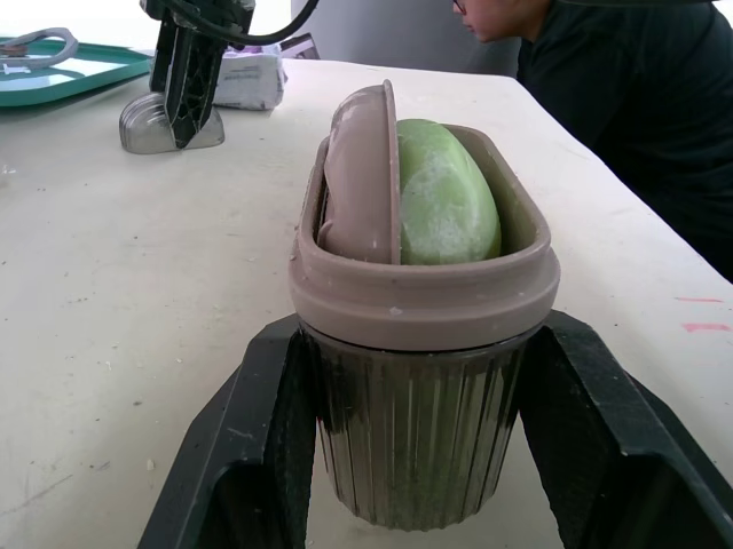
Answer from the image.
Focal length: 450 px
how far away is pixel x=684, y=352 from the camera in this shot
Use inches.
7
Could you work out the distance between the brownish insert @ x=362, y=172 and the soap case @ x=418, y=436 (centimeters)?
4
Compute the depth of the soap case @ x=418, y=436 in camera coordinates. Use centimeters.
8
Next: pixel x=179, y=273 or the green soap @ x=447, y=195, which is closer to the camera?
green soap @ x=447, y=195
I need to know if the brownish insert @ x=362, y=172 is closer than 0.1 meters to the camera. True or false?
true
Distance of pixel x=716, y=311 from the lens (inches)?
8
